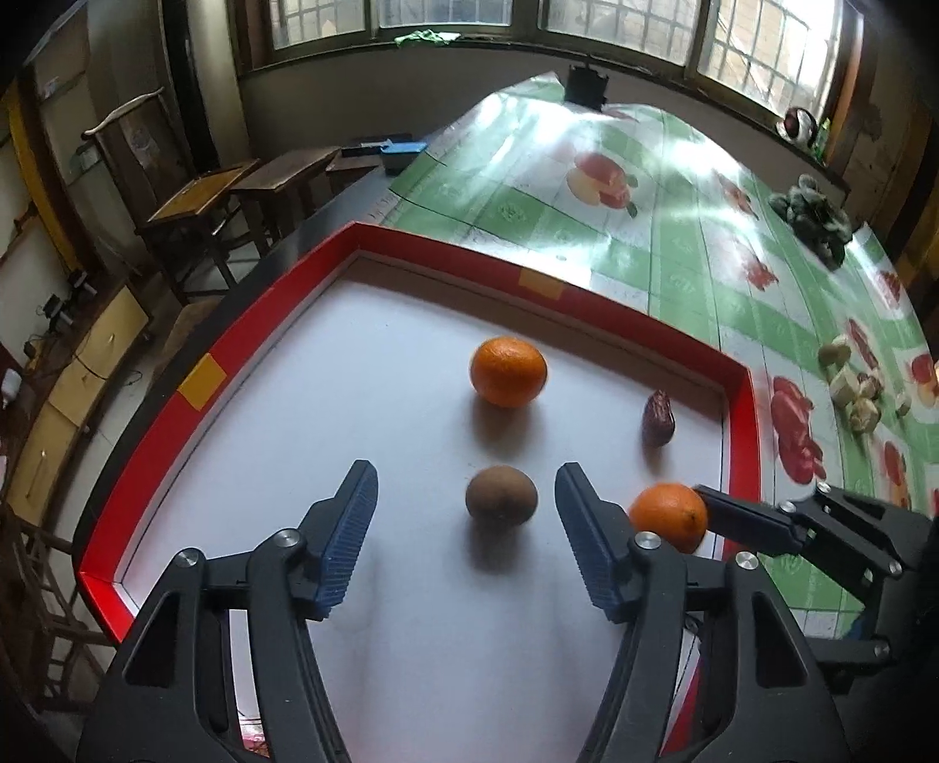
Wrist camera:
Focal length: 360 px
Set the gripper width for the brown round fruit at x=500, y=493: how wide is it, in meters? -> 0.026 meters
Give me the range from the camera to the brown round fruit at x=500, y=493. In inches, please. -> 4.8 inches
